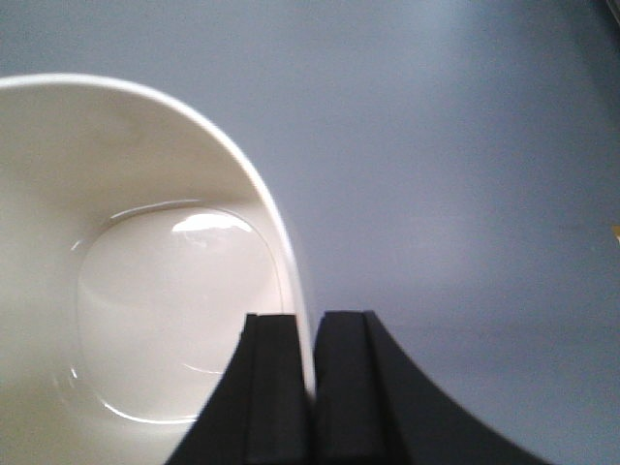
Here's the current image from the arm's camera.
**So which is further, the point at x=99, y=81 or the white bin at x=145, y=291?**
the white bin at x=145, y=291

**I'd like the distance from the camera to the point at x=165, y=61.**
65.2 inches

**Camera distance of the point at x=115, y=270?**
7.8 inches

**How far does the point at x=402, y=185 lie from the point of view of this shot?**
53.1 inches

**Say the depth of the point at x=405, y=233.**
49.6 inches

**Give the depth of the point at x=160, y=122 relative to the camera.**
6.0 inches

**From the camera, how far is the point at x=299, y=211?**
51.3 inches

